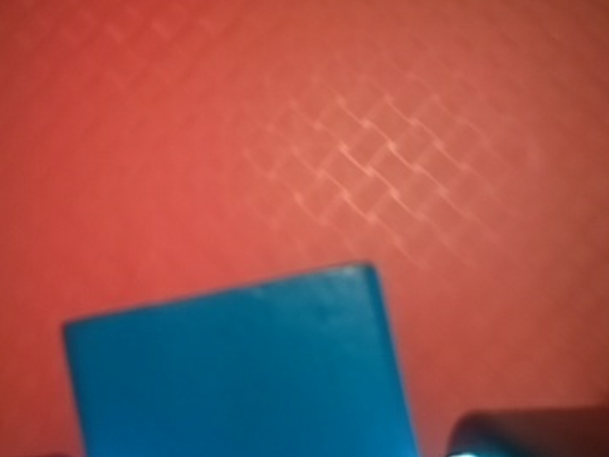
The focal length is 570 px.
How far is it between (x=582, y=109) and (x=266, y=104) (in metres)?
0.082

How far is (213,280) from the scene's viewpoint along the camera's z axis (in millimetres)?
142

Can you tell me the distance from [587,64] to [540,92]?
0.015 m

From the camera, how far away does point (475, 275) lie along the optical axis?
5.74 inches

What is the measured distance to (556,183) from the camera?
14.9cm

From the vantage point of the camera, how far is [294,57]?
0.148 meters

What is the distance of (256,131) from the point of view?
147 mm

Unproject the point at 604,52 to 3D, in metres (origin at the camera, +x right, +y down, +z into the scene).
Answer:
(0.079, -0.046, 0.152)

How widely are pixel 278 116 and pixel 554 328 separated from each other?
8.9 centimetres

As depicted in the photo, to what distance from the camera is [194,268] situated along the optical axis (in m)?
0.143

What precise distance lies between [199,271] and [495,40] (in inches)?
3.81

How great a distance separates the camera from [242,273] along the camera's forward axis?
143mm

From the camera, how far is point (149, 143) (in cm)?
14.5

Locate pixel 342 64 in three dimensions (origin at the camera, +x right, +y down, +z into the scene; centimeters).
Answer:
(1.0, -4.2, 14.9)

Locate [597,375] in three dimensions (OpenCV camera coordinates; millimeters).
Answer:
(75, 37, 145)

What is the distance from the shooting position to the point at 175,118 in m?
0.146

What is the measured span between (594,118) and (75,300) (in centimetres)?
14.2
